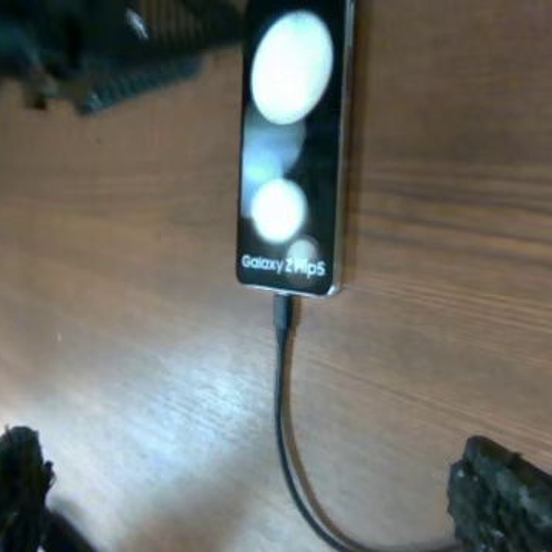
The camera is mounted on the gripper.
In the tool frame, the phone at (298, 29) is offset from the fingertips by 2.1 cm to the right, 8.0 cm up and 21.9 cm forward.
